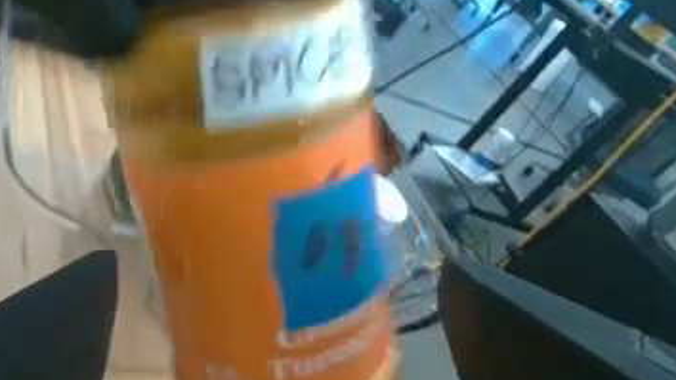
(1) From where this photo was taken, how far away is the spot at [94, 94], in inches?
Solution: approximately 17.5 inches
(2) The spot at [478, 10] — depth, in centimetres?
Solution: approximately 484.4 centimetres
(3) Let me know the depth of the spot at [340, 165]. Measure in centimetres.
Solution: approximately 10.0 centimetres
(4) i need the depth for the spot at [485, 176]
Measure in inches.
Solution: approximately 120.0 inches
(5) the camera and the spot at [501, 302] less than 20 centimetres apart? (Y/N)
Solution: Y
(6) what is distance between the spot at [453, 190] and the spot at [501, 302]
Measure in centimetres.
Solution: approximately 298.0 centimetres
